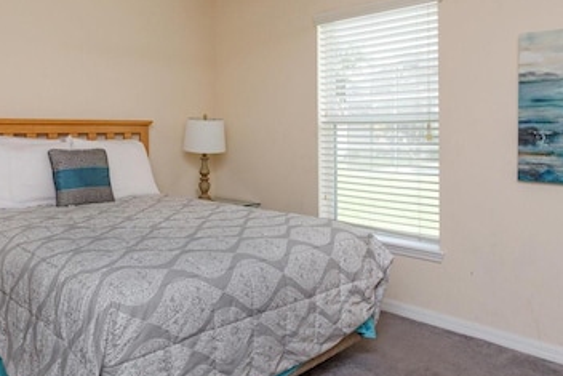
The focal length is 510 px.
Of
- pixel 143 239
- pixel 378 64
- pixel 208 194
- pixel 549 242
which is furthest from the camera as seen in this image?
pixel 208 194

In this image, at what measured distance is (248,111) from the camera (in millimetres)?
4280

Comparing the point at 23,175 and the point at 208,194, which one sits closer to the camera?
the point at 23,175

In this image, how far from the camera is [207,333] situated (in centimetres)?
180

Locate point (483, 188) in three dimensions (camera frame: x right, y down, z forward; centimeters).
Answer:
(115, -1, 306)

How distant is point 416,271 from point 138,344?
2.22m

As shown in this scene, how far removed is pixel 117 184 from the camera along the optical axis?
3348 millimetres

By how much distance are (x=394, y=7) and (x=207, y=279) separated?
7.50ft

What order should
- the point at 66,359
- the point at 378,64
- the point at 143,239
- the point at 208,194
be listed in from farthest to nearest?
the point at 208,194 > the point at 378,64 > the point at 143,239 > the point at 66,359

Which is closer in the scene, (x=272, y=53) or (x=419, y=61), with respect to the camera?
(x=419, y=61)

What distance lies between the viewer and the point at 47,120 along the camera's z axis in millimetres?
3359

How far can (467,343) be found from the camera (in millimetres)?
3055

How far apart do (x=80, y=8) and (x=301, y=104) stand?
178 cm

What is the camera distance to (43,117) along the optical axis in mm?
3410

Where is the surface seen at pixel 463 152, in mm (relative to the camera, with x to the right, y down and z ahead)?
(1057, -215, 3117)

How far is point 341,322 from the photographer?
243cm

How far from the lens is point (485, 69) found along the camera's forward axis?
297 cm

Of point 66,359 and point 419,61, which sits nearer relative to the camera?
point 66,359

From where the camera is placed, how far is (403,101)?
11.0 ft

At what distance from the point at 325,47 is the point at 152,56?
1.43m

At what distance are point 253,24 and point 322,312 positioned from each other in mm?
2681

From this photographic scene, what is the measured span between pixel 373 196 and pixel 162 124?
1839 mm

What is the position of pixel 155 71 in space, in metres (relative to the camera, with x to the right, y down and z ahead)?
(-1.05, -0.97, 4.12)
